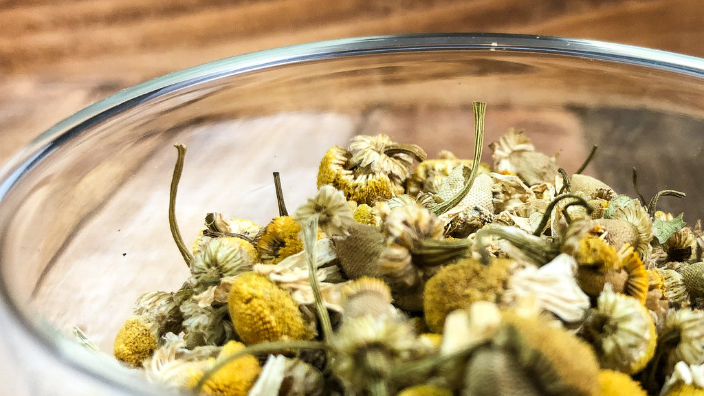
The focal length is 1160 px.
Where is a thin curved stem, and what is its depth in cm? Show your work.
Location: (172, 204)
Opposite edges: (174, 145), (188, 267)
Apparent size = √((188 − 174)² + (267 − 145)²) = 123 px
Physical size ≈ 1.2 cm
Depth = focal length × physical size ÷ apparent size = 1160 × 1.2 ÷ 123 = 11.3 cm
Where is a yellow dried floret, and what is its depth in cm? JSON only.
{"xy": [463, 287], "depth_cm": 9.2}
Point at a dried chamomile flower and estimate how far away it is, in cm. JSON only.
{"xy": [507, 394], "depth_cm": 7.7}
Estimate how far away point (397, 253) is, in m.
0.098
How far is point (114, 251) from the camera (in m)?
0.128
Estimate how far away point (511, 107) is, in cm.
14.8
